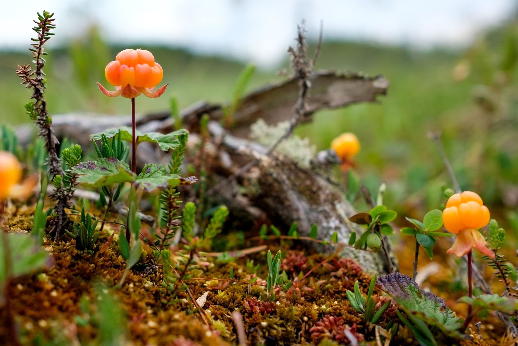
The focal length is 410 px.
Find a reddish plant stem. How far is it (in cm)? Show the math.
Position in the image: (469, 295)
Edges: (465, 329), (470, 250)
Size in pixels = sqrt((470 - 465)^2 + (329 - 250)^2) = 79 px
Real size: about 2.3 cm
Distance from the camera = focal length * real size / size in pixels = 410 * 2.3 / 79 = 11.9 cm
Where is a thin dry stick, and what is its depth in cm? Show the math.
Position in the image: (300, 103)
Edges: (210, 192), (321, 27)
Size in pixels = sqrt((321 - 210)^2 + (192 - 27)^2) = 199 px
Real size: about 8.6 cm
Distance from the camera = focal length * real size / size in pixels = 410 * 8.6 / 199 = 17.7 cm
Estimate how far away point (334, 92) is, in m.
0.22
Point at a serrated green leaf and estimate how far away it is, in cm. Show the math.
Position in the image: (143, 137)
Edges: (91, 135), (187, 133)
Size in pixels = sqrt((187 - 91)^2 + (135 - 133)^2) = 96 px
Real size: about 3.2 cm
Distance from the camera = focal length * real size / size in pixels = 410 * 3.2 / 96 = 13.7 cm
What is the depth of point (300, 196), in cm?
18.5
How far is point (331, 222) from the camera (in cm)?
17.7
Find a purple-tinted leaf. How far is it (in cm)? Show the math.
Position in the image: (420, 303)
Edges: (379, 277), (460, 334)
Size in pixels = sqrt((460 - 379)^2 + (334 - 277)^2) = 99 px
Real size: about 3.1 cm
Distance from the camera = focal length * real size / size in pixels = 410 * 3.1 / 99 = 12.8 cm
